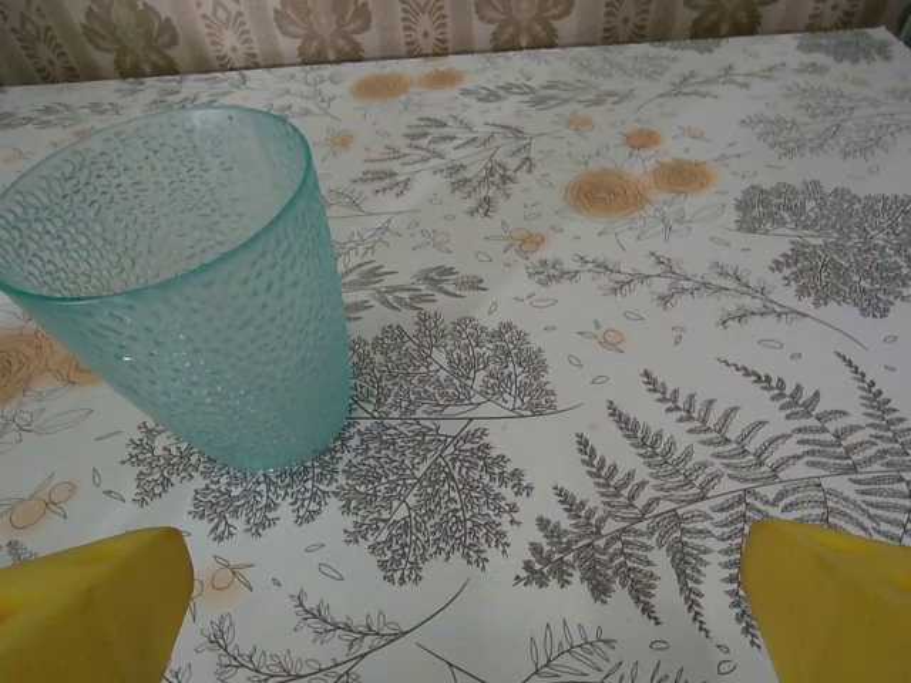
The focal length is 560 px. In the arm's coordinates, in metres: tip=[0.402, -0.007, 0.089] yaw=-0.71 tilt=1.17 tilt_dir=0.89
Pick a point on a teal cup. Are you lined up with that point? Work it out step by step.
Teal cup: pixel (185, 285)
Spot straight below the gripper: (485, 659)
Offset right in the picture: about -0.055 m
Offset up in the picture: about 0.047 m
Picture right, in the arm's axes = (cos(yaw), sin(yaw)) = (cos(-0.71), sin(-0.71)) = (0.758, -0.652)
Picture up, in the arm's axes = (-sin(yaw), cos(yaw)) = (0.652, 0.758)
Move = offset right * picture right + offset up * picture up = -0.055 * (0.758, -0.652) + 0.047 * (0.652, 0.758) = (-0.011, 0.071) m
New position = tip + move = (0.402, -0.007) + (-0.011, 0.071) = (0.391, 0.064) m
Length of the move = sqrt((-0.011)^2 + 0.071^2) = 0.072 m
Lined up (within 0.02 m)? 0.072 >= 0.02, so no
